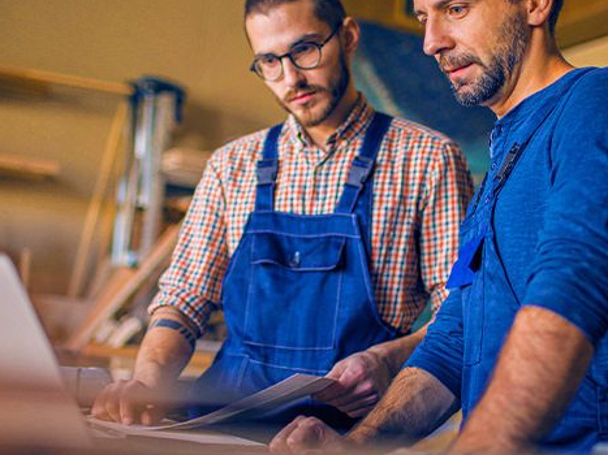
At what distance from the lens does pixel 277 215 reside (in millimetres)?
1913

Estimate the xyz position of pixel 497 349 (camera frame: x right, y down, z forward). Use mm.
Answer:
(245, 154, 1117)

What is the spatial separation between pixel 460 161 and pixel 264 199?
436 mm

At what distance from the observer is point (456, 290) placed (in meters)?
1.37

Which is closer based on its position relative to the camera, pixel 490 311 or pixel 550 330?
pixel 550 330

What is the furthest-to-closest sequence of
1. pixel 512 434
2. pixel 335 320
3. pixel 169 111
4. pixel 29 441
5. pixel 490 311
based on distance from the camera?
pixel 169 111 > pixel 335 320 > pixel 490 311 > pixel 512 434 > pixel 29 441

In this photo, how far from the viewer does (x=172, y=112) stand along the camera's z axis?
442 cm

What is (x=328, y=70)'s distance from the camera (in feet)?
6.23

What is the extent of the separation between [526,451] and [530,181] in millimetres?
382

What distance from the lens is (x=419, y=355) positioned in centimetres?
133

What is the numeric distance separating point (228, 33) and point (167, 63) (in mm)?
421

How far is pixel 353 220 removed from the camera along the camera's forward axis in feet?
6.03

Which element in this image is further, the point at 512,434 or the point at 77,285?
the point at 77,285

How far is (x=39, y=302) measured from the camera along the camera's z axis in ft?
14.0

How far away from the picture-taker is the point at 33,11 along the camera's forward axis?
14.7ft

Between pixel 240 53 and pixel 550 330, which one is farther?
pixel 240 53

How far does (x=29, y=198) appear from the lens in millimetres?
4486

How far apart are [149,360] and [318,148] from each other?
60 cm

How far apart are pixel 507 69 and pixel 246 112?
3.92 m

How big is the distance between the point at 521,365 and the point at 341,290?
3.15 ft

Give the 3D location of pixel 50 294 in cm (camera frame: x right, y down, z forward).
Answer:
(-132, 35, 452)

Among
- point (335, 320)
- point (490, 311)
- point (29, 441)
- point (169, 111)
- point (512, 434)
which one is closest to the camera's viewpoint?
point (29, 441)

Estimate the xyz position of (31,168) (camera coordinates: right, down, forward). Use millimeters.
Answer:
(-1314, -286, 4197)
